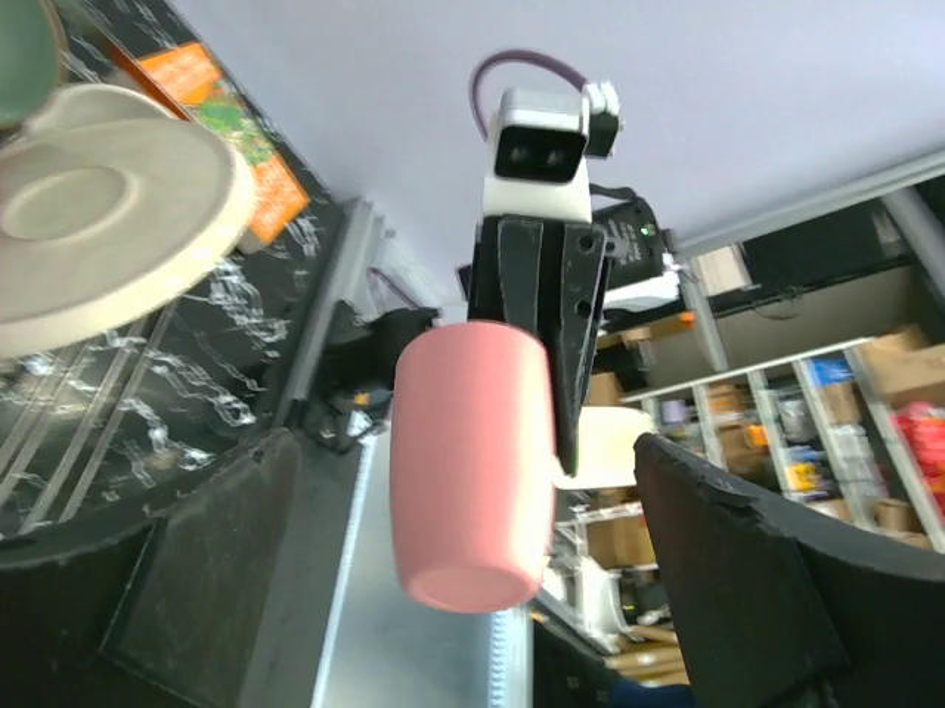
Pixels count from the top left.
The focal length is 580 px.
**Is a small leftward camera yaw a good way to centre the white plate near (120, 213)?**
Yes

**After mirroring the image left-to-right, is the white plate near (120, 213) on the right or left side?**
Right

